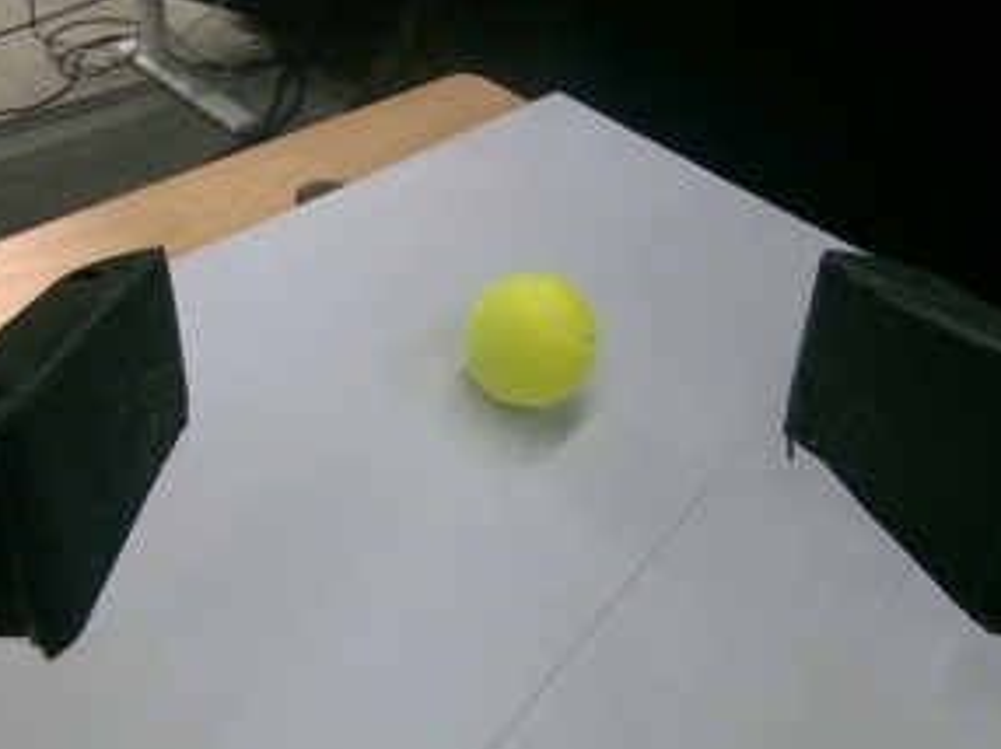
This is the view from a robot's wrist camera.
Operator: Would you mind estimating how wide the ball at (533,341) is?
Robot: I'd say 2.5 in.
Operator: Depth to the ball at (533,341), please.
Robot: About 13.9 in.
